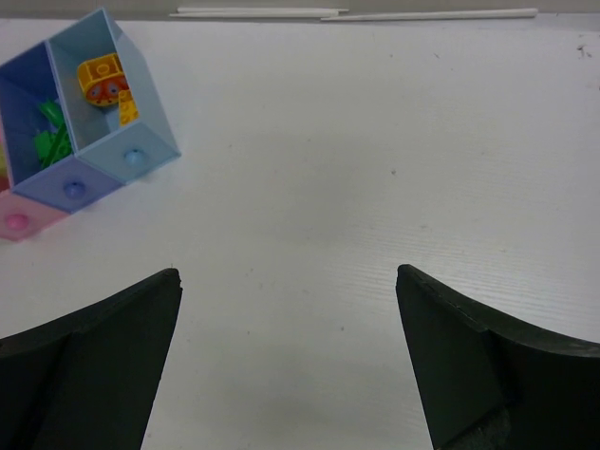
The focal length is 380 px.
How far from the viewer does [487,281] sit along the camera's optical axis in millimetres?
315

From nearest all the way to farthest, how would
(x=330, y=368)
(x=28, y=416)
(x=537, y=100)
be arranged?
(x=28, y=416) < (x=330, y=368) < (x=537, y=100)

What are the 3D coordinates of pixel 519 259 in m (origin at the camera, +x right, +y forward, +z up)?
(0.186, 0.314, -0.029)

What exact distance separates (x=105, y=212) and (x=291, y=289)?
23.3 cm

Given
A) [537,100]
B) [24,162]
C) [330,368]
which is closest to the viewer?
[330,368]

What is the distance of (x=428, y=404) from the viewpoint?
0.11m

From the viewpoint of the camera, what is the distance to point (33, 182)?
0.36 m

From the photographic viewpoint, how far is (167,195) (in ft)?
1.33

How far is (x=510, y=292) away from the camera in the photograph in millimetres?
308

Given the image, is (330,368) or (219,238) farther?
(219,238)

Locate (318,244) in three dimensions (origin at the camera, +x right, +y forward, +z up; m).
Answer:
(0.017, 0.355, -0.018)

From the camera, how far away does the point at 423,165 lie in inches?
13.94

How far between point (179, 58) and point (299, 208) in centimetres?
25.3

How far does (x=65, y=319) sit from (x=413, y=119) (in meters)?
0.35

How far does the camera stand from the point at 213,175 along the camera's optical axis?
401 millimetres

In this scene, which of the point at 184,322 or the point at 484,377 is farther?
the point at 184,322

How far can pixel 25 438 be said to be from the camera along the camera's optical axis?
6.8 centimetres

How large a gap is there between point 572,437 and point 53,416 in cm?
9.3

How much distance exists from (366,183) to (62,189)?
0.31 meters

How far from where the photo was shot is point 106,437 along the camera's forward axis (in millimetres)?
93

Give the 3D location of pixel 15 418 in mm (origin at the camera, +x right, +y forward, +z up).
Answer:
(-49, 64, -34)

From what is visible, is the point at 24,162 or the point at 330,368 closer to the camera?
the point at 330,368

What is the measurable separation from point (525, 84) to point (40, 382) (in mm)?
422
